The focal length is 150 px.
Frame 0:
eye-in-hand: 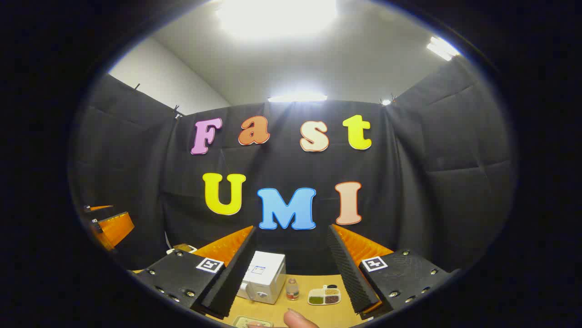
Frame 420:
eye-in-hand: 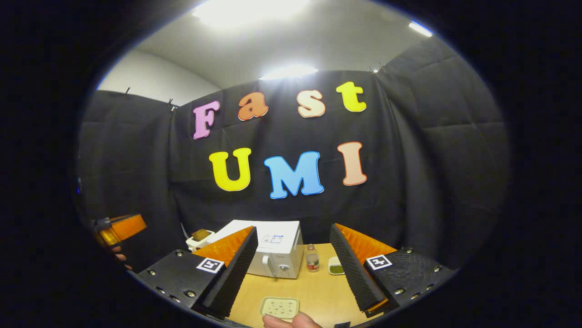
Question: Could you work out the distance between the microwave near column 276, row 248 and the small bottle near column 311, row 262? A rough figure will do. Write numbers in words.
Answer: nineteen centimetres

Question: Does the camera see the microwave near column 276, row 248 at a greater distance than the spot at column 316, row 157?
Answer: no

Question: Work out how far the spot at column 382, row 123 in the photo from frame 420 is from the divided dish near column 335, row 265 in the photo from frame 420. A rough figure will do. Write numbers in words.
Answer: one hundred centimetres

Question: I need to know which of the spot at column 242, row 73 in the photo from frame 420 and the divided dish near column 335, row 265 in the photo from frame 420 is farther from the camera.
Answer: the spot at column 242, row 73 in the photo from frame 420

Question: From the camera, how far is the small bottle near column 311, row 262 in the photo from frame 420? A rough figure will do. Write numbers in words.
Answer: fifty-one centimetres

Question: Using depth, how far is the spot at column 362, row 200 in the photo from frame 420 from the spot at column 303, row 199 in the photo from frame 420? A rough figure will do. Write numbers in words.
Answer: thirty-seven centimetres

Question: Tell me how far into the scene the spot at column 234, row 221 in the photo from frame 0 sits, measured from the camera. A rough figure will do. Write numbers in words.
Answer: eighty centimetres

